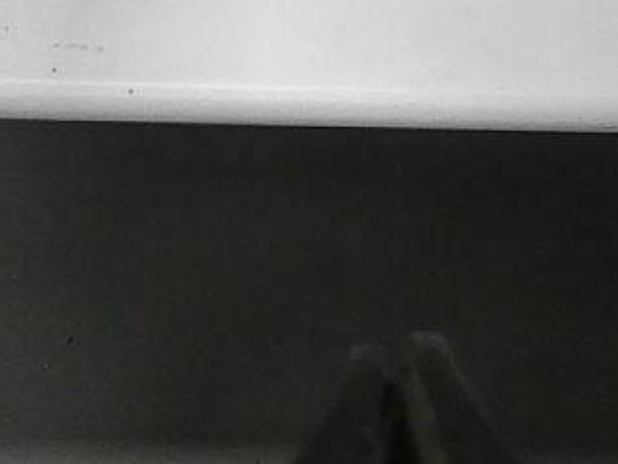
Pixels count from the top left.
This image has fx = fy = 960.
<question>Please tell me whether the surface at (505,178) or the surface at (601,65) is farther from the camera.</question>
<answer>the surface at (505,178)</answer>
<question>Who's closer to the camera, the surface at (560,437) or the surface at (307,104)?</question>
<answer>the surface at (307,104)</answer>
<question>From this vantage point, how far off is the surface at (151,455)? No need to be exact.</question>
<answer>1109mm</answer>
<question>how much behind the surface at (82,104) is the surface at (242,164)
No need to be exact.</question>
<answer>808mm</answer>
<question>How far is it from the surface at (601,65) over to the surface at (560,437)? No need to be exact.</question>
<answer>779mm</answer>
